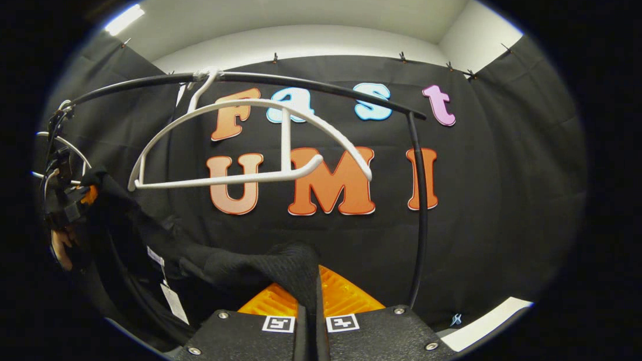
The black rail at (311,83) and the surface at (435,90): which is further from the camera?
The surface at (435,90), by depth.
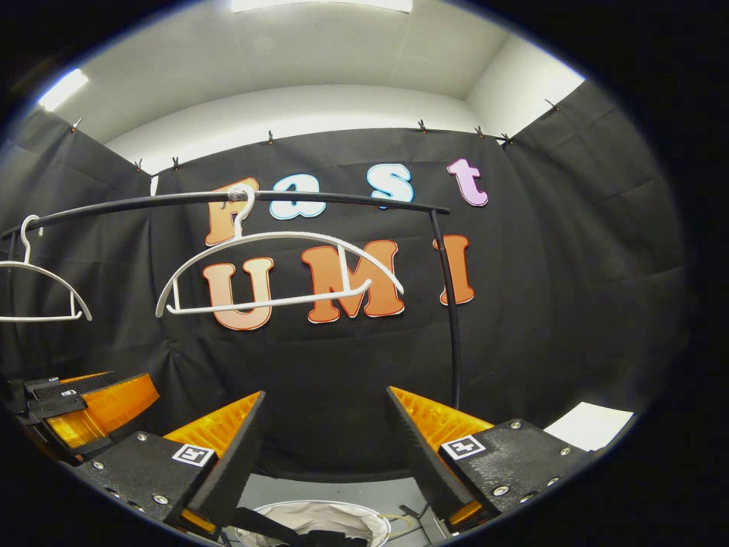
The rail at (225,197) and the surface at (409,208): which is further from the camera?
The surface at (409,208), by depth.
